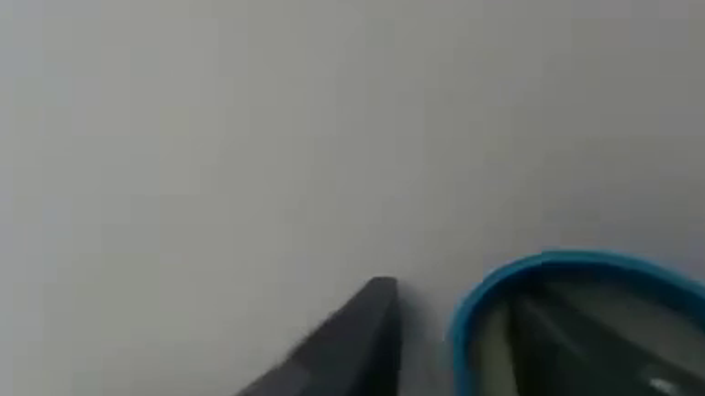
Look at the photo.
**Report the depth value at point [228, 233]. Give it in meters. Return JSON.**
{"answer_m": 0.102}

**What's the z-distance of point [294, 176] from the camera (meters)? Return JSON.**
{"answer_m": 0.104}

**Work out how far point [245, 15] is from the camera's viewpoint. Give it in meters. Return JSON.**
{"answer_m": 0.112}

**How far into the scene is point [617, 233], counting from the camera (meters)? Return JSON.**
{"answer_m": 0.096}

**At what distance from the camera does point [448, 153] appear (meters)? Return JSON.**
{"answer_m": 0.102}

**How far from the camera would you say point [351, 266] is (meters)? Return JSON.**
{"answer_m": 0.099}

